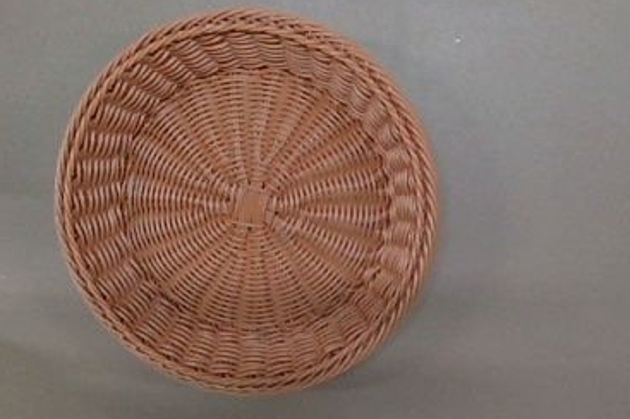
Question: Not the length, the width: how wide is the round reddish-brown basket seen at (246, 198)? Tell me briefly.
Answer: Looks like 0.290 m.

